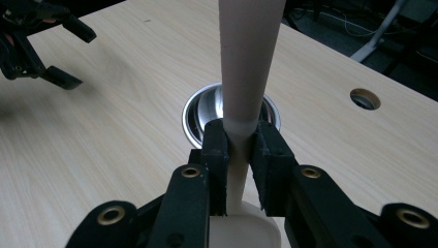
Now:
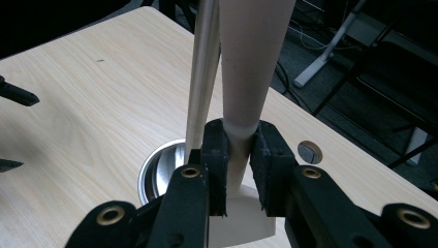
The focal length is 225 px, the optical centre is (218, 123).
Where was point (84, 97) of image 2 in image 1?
[133, 48]
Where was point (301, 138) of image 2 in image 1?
[353, 86]
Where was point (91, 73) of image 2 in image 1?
[139, 30]
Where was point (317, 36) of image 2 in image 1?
[364, 23]
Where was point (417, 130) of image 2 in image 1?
out of view
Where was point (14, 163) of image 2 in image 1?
[76, 80]
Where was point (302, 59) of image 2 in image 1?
[346, 47]
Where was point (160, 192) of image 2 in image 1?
[203, 125]
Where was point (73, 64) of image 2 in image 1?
[124, 24]
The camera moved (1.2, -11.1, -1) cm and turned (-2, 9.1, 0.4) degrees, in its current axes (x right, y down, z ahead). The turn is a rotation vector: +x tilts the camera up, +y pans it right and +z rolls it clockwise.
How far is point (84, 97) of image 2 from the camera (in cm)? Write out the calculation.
In image 1: (133, 48)
Lens distortion: small
Corrected for the turn = (133, 48) rotated by (2, -9.1, -0.4) degrees = (87, 34)
Parallax in y = 34 − 97 = -63 px
Pixels from centre = 34 − 123 = -89 px
Depth = (focal length × move down − pixels from centre × move ahead) ÷ parallax = (225 × (-11.1) − (-89) × (-1)) ÷ (-63) = (-2497.5 − 89) ÷ (-63) = -2586.5 ÷ (-63) = 41.1 cm
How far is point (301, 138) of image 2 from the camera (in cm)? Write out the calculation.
In image 1: (353, 86)
Lens distortion: small
Corrected for the turn = (353, 86) rotated by (2, -9.1, -0.4) degrees = (309, 80)
Parallax in y = 80 − 138 = -58 px
Pixels from centre = 80 − 123 = -43 px
Depth = (focal length × move down − pixels from centre × move ahead) ÷ parallax = (225 × (-11.1) − (-43) × (-1)) ÷ (-58) = (-2497.5 − 43) ÷ (-58) = -2540.5 ÷ (-58) = 43.8 cm
